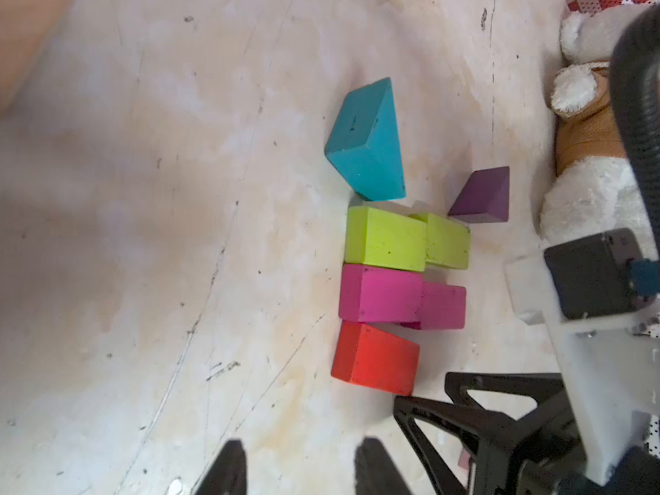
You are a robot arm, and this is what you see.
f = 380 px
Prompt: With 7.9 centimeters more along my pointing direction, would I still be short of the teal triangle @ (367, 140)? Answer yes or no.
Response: yes

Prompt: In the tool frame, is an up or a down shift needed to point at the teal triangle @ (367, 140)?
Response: Move up.

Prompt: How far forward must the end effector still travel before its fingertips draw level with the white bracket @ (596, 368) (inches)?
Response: Roughly 2.3 inches.

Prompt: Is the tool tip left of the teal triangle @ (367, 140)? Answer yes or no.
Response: yes

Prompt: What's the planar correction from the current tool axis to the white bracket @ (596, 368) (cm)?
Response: It's 12.5 centimeters to the right and 2.8 centimeters down.

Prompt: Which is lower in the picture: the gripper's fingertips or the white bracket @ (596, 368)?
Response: In the picture, the gripper's fingertips appear lower than the white bracket @ (596, 368).

